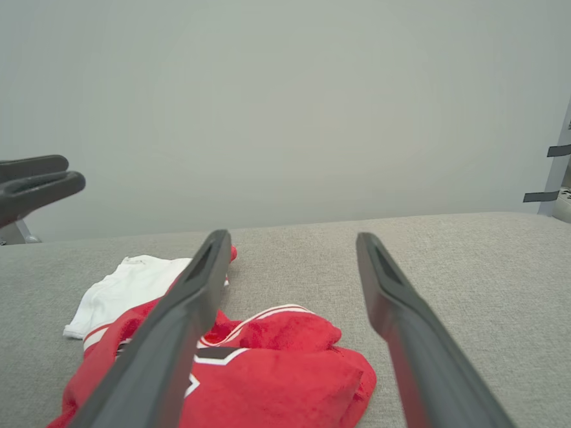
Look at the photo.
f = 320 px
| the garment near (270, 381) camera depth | 169 mm |
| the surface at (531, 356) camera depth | 233 mm |
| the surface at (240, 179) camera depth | 658 mm |
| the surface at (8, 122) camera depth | 642 mm |
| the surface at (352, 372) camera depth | 184 mm |
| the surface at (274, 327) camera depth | 219 mm |
